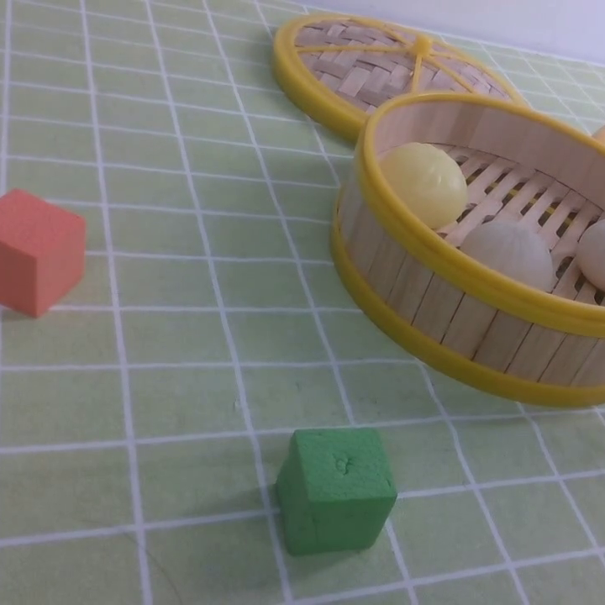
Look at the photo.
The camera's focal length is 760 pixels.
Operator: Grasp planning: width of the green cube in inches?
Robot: 1.9
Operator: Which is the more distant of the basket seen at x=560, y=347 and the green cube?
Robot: basket
